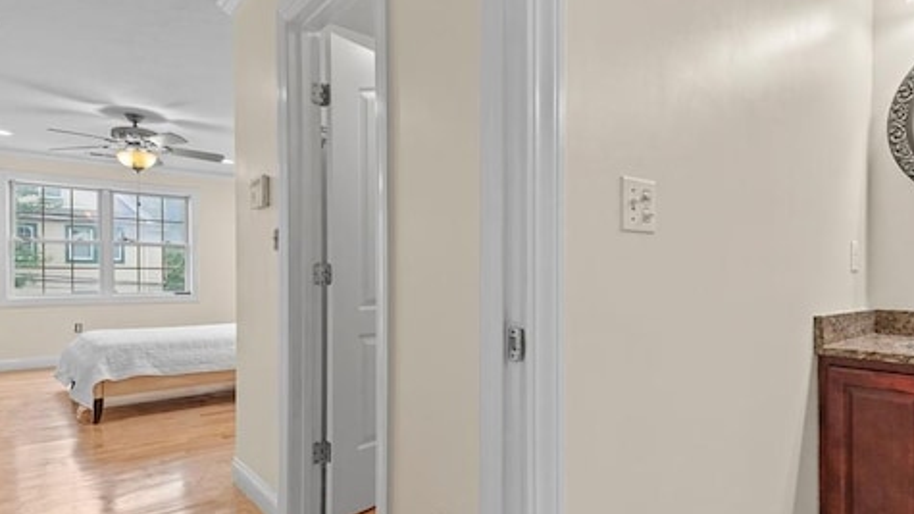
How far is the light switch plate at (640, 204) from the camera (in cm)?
118.5
